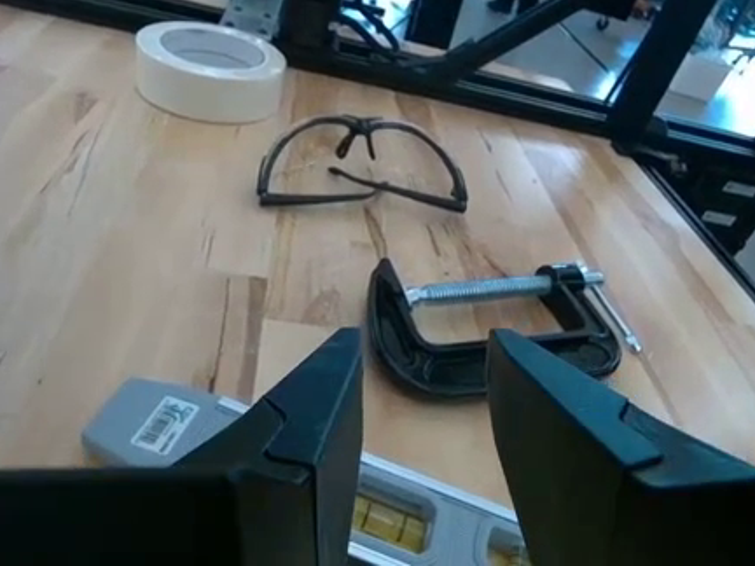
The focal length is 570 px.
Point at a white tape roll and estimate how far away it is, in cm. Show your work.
Position in the image: (210, 69)
Opposite edges: (136, 63), (282, 82)
Size in the image = √((282 - 136)² + (82 - 63)²) = 147 px
Physical size ≈ 10.8 cm
Depth = focal length · physical size / size in the image = 570 · 10.8 / 147 = 41.9 cm
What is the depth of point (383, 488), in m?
0.216
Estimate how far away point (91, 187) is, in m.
0.333
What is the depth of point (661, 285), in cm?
41.5
